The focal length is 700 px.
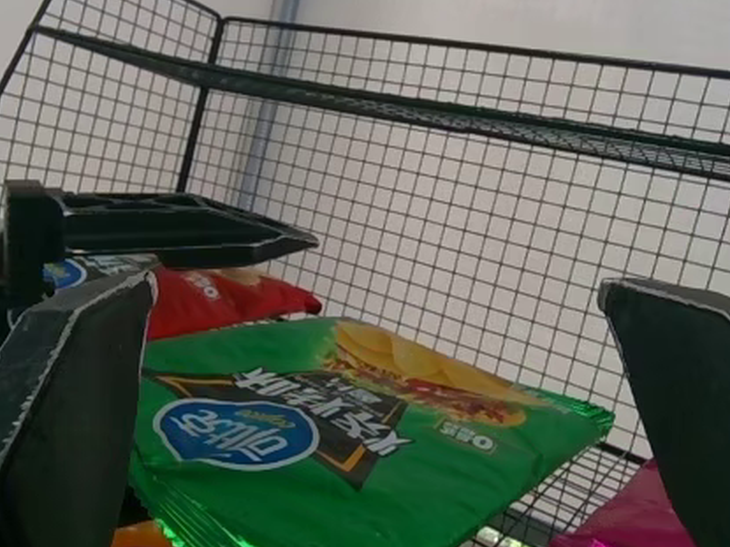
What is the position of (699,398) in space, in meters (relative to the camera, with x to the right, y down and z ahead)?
(0.039, 0.015, 0.085)

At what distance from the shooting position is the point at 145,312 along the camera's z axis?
101 millimetres

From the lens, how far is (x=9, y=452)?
2.36 inches

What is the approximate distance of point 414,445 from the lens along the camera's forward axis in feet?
0.645

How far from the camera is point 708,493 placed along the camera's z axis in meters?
0.083

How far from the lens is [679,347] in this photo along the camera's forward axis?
3.50 inches

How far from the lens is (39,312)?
0.252 ft

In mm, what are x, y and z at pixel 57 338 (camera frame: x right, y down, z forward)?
(-32, 7, 72)

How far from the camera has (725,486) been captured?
0.080 meters

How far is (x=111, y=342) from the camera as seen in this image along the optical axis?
8.5 centimetres

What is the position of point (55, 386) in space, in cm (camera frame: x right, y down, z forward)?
(-3.1, 1.1, 6.8)

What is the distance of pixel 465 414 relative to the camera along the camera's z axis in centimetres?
22.8
